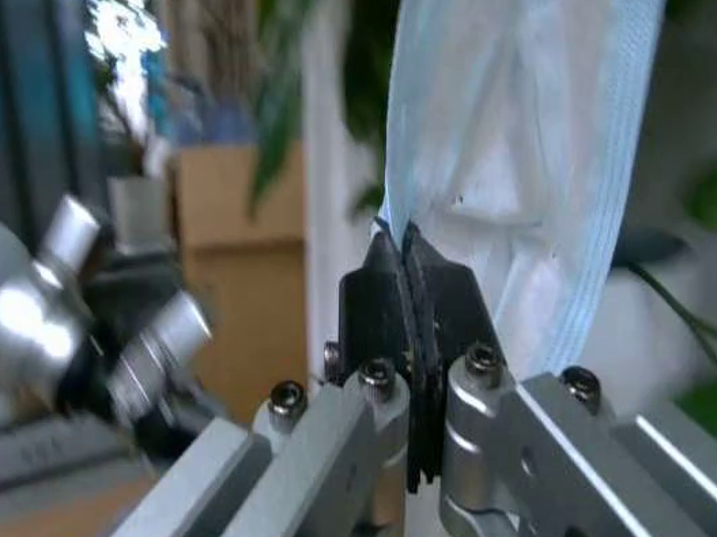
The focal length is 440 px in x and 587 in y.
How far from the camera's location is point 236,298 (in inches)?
40.93

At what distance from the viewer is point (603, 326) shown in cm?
40.4

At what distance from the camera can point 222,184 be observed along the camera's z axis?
3.245 ft

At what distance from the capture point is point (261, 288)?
1.052 m

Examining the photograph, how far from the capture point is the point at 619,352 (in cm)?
40.9

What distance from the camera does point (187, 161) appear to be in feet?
3.148

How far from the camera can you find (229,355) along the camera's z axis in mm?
1053

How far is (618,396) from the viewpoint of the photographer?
41.7cm
